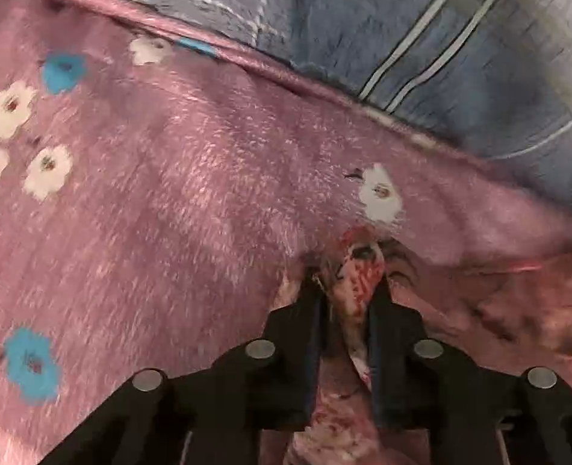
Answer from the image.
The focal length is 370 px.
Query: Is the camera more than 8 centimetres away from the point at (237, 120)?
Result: Yes.
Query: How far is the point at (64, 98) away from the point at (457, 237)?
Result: 15.9 centimetres.
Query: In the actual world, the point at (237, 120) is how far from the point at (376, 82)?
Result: 5.0 centimetres.
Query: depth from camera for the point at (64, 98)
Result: 10.7 centimetres.
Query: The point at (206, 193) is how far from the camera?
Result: 11.4 centimetres.
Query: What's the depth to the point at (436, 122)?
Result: 12.7 centimetres.
